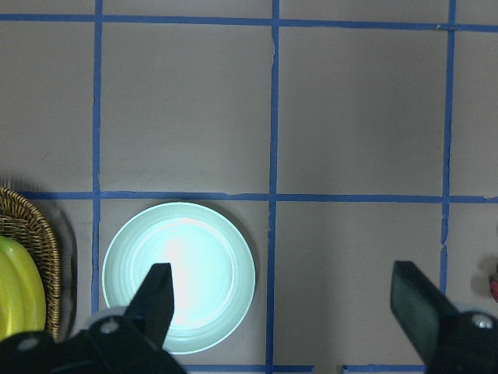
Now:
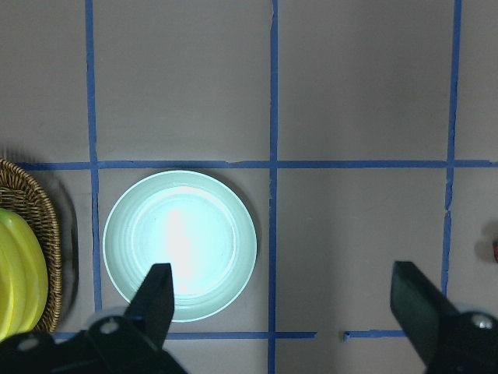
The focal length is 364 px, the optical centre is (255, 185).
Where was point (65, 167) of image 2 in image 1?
[68, 197]
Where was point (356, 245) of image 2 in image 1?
[354, 278]
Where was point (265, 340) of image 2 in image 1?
[262, 372]
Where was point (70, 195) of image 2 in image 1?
[71, 224]
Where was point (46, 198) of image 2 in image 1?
[48, 227]
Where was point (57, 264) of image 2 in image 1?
[56, 294]
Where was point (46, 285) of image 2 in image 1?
[44, 315]
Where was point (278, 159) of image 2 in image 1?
[278, 192]
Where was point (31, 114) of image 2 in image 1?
[37, 145]
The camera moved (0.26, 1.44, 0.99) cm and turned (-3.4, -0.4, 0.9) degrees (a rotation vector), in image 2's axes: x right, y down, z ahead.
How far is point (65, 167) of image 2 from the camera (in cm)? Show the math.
Same point in image 1: (68, 197)
Lens distortion: small
Without the rotation = (68, 197) rotated by (3.4, 0.4, -0.9) degrees = (71, 178)
Parallax in y = 178 - 167 = 11 px
Pixels from centre = 178 - 185 = -7 px
Depth = (focal length * move down - pixels from centre * move ahead) / parallax = (364 * 1.44 - (-7) * 0.99) / 11 = (524.16 - (-6.93)) / 11 = 531.09 / 11 = 48.3 cm
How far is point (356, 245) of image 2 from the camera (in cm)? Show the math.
Same point in image 1: (354, 278)
Lens distortion: small
Without the rotation = (354, 278) rotated by (3.4, 0.4, -0.9) degrees = (357, 254)
Parallax in y = 254 - 245 = 9 px, too small to triangulate
Estimated depth: about 49.7 cm
